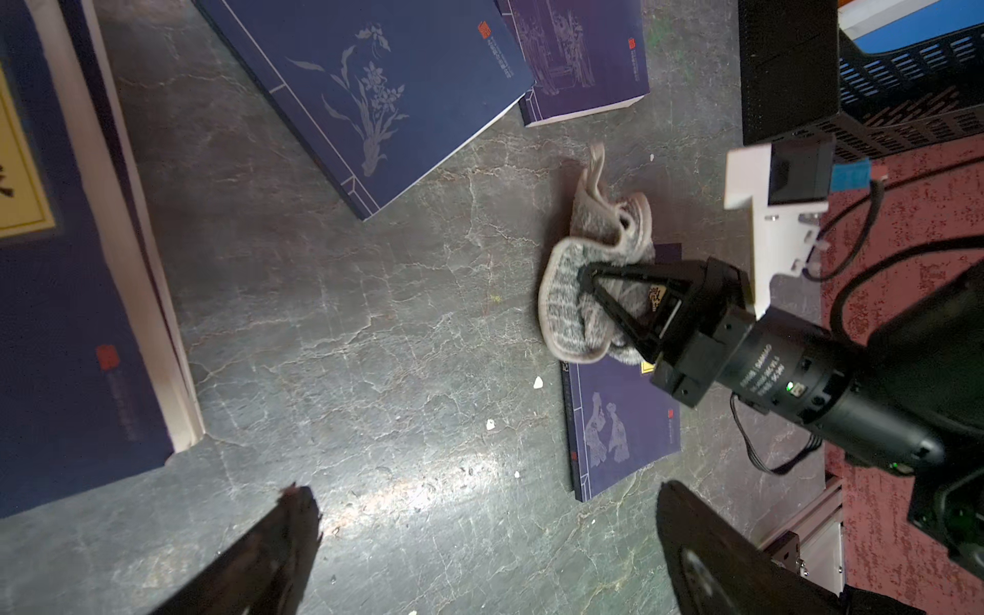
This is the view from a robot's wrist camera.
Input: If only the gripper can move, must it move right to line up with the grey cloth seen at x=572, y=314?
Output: Yep
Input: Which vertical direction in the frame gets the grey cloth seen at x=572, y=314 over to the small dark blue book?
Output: down
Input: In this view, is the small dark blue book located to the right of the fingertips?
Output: Yep
